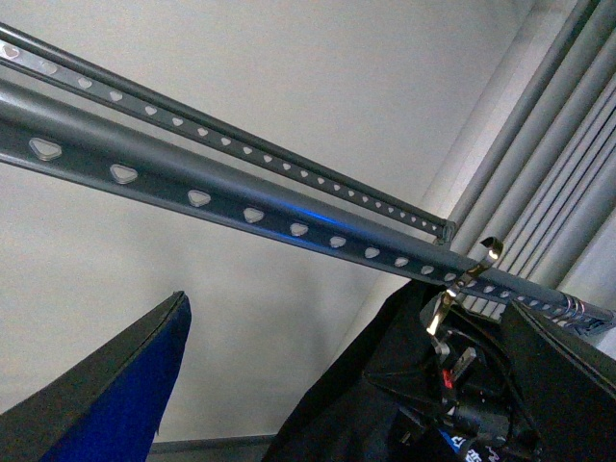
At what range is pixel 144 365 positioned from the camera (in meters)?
0.078

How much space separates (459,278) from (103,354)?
446 millimetres

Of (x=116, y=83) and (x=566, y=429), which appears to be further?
(x=116, y=83)

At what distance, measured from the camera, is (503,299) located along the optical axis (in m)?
0.556

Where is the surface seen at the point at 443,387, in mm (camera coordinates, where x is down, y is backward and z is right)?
(122, -309, 110)

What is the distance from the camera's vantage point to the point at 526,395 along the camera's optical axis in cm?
9.2

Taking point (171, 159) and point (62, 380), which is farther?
point (171, 159)

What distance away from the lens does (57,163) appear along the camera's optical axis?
257 millimetres

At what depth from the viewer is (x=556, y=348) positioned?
81mm

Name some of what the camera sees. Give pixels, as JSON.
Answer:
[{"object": "shiny metal hook", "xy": [495, 251]}, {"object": "T-shirt", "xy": [356, 405]}]

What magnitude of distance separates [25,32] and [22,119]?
57.9cm

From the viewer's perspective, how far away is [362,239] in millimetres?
380

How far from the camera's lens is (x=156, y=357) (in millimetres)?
83

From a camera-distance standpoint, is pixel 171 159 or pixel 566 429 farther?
pixel 171 159

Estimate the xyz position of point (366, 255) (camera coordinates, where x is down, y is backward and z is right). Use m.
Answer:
(0.020, -0.401, 0.061)

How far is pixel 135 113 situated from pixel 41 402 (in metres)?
0.751

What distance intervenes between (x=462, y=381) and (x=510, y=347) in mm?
244

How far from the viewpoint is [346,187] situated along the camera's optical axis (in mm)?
923
